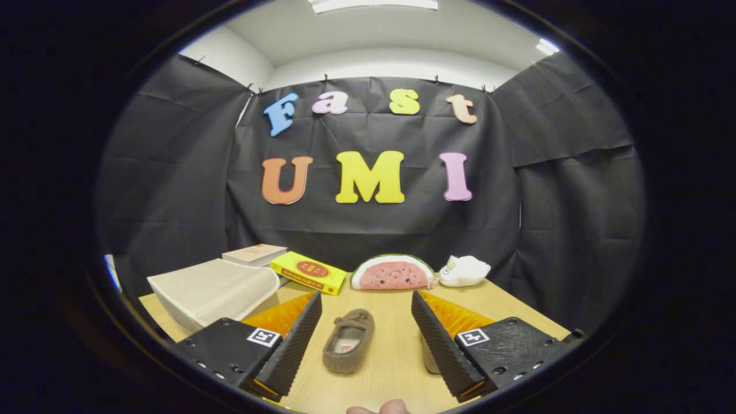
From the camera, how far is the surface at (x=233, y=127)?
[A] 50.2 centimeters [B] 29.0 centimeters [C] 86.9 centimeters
[C] 86.9 centimeters
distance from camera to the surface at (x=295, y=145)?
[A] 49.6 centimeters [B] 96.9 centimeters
[B] 96.9 centimeters
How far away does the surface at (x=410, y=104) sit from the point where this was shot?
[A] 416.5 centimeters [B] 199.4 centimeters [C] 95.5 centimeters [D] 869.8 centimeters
[C] 95.5 centimeters
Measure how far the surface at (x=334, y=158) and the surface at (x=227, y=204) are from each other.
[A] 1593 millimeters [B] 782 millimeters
[B] 782 millimeters
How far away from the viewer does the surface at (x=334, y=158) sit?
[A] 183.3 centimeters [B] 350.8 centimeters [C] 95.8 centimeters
[C] 95.8 centimeters
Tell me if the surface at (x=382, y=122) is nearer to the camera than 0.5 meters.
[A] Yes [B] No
[B] No
